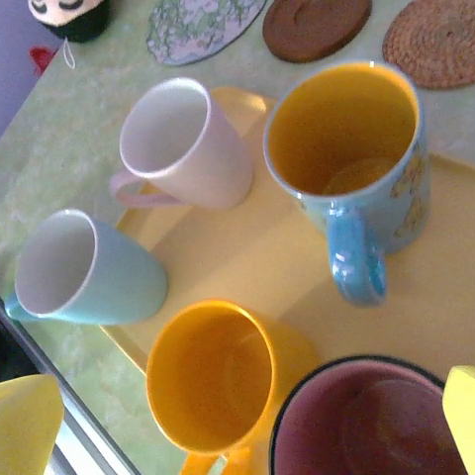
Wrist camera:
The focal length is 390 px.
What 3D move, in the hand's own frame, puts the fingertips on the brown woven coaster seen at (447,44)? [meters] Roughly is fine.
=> 0.17 right, 0.09 up, 0.28 forward
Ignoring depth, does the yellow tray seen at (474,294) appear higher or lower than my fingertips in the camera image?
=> Higher.
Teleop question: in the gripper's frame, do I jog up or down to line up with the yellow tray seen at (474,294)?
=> down
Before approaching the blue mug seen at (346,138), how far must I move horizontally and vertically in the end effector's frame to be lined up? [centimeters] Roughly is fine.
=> 7 right, 2 up
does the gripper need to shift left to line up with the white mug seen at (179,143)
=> Yes.
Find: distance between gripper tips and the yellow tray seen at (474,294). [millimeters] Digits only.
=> 216
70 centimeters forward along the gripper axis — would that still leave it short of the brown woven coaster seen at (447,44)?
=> No.
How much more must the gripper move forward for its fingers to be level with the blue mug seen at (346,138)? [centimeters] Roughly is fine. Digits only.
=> 21
